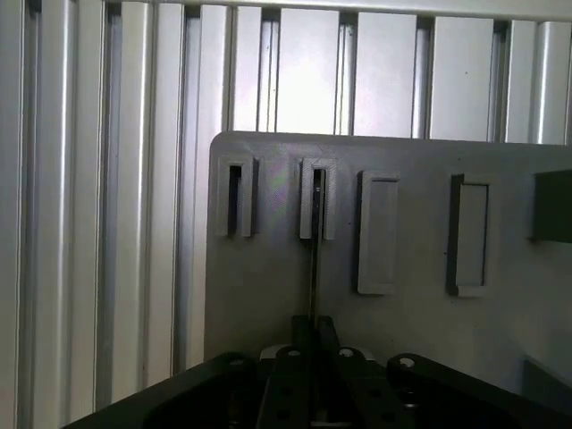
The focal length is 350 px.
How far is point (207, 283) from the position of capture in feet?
0.571

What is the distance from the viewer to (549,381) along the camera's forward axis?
159 mm

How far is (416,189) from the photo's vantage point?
0.565 ft

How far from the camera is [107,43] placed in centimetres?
17.9

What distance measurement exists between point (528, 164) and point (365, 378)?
147mm

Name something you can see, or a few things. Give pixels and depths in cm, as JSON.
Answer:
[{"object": "thin ram", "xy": [315, 268], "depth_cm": 17.0}]

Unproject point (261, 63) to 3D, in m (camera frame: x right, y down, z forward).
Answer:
(-0.012, -0.079, 0.180)

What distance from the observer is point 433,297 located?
0.570ft

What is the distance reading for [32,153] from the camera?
17.9 centimetres

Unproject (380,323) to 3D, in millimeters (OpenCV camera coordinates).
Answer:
(47, 52, 174)

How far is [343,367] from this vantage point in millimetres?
99

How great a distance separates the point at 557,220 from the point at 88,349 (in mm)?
235

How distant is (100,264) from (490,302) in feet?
0.652

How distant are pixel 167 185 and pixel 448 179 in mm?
140

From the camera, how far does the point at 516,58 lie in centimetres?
17.9
